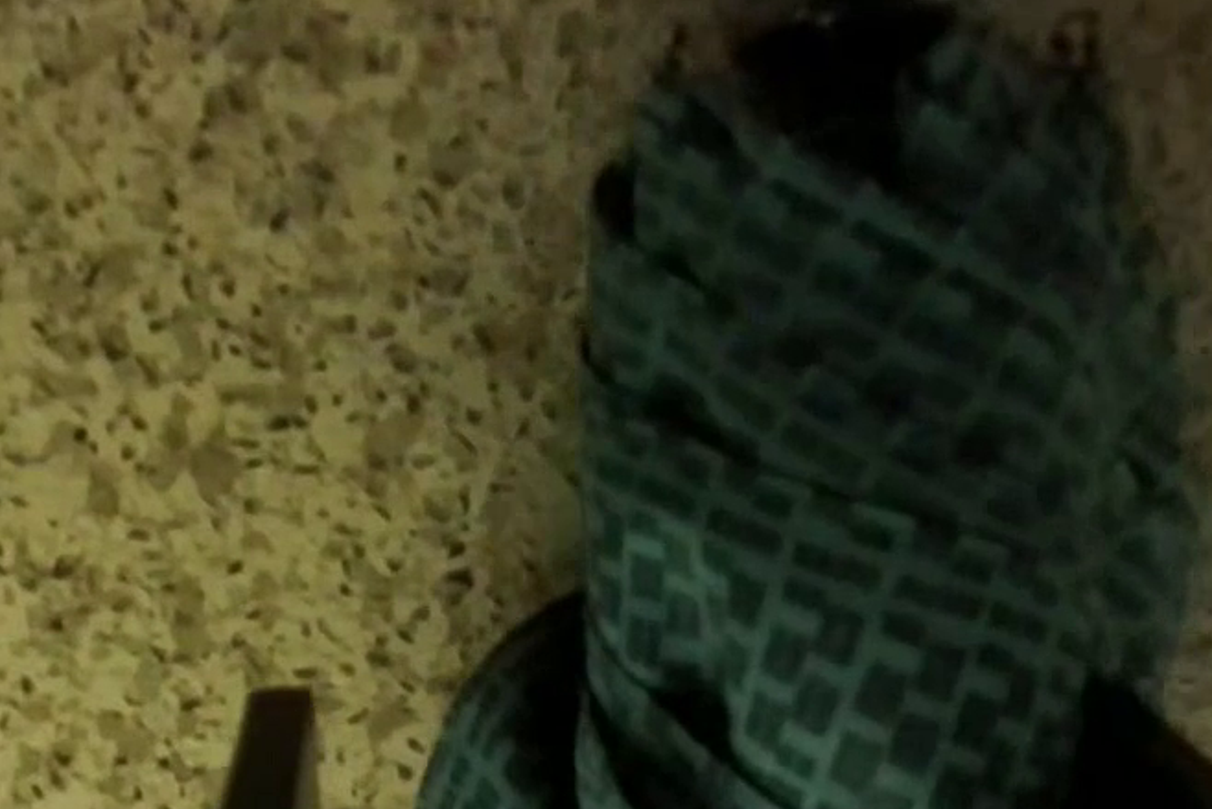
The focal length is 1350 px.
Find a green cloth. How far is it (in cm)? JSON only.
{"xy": [743, 785], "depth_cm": 15.7}
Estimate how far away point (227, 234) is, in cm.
18.5
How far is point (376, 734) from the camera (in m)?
0.197
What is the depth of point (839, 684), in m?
0.151
